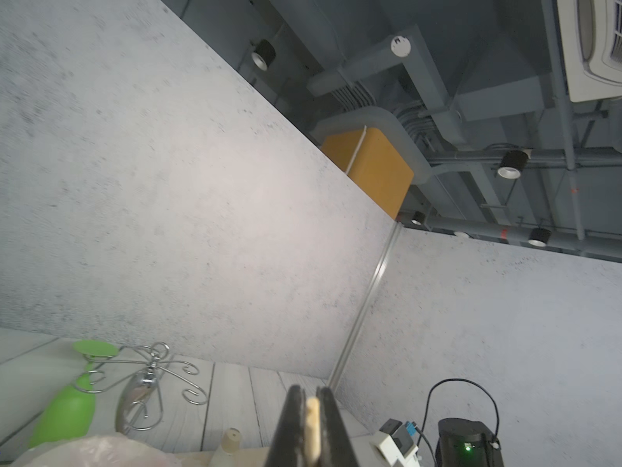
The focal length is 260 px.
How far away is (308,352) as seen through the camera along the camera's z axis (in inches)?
37.25

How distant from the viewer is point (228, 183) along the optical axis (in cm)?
67.2

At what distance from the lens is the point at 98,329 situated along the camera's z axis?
55.7cm

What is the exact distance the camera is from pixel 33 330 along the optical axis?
0.495 metres

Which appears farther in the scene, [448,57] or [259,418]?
[448,57]

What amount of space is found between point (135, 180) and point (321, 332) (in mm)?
743

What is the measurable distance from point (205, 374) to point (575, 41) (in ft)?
6.643

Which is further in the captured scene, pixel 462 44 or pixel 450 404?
pixel 462 44

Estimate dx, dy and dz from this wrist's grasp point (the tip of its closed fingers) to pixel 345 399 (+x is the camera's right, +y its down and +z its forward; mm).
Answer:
(136, 548, 893)

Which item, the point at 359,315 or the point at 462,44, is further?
the point at 462,44

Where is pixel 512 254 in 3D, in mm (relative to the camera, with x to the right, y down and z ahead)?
(599, 60, 798)

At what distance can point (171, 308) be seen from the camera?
0.641m

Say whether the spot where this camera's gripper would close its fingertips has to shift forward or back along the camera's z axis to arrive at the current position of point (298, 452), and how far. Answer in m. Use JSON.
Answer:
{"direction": "back", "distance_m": 0.031}

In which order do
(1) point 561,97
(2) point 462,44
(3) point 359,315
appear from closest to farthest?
(3) point 359,315 < (1) point 561,97 < (2) point 462,44

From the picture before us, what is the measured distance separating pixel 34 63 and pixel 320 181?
64.8 cm

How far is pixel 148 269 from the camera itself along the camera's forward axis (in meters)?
0.597

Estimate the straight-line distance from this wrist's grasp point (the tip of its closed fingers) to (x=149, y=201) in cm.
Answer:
61.6

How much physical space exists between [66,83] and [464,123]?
8.545 ft

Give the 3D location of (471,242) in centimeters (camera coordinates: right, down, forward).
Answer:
(53.5, 2.9, 89.1)

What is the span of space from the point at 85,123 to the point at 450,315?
1050 mm

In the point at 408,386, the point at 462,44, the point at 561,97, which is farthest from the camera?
the point at 462,44

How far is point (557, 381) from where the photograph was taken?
0.630 m

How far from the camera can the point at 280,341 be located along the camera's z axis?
86.3cm

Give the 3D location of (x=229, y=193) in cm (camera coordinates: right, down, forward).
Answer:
(-21.1, -9.4, 67.8)

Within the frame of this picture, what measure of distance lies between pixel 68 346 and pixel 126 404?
8.01 inches

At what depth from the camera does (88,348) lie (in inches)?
18.41

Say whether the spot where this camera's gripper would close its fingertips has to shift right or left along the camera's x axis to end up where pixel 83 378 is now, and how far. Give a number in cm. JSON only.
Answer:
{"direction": "left", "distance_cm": 42.7}
